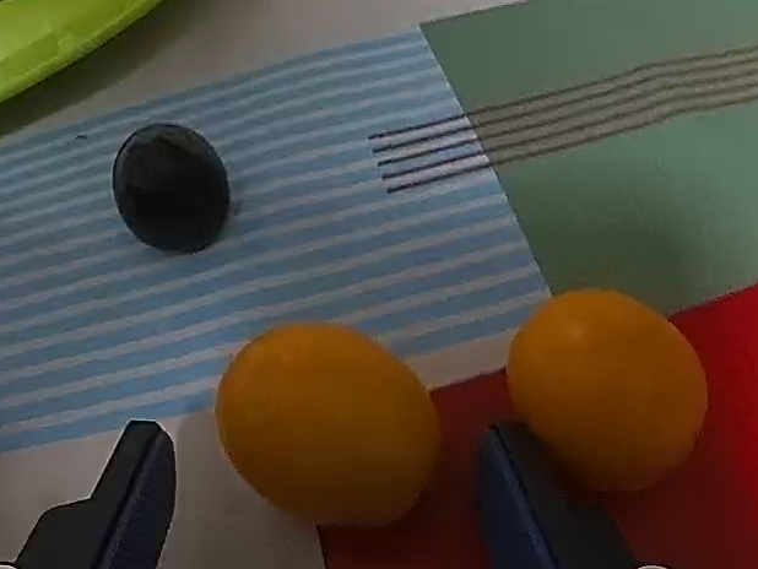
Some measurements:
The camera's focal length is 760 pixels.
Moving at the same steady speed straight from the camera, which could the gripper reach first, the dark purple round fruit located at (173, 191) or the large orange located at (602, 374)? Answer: the large orange
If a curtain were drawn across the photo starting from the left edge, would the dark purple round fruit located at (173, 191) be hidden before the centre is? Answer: yes
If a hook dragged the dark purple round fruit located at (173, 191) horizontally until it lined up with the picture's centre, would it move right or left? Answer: right
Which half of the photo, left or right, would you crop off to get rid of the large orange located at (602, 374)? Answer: right
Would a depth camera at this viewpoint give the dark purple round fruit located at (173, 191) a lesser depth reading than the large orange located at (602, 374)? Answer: no
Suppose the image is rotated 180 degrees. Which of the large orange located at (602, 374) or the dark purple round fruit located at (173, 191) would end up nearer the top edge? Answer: the large orange
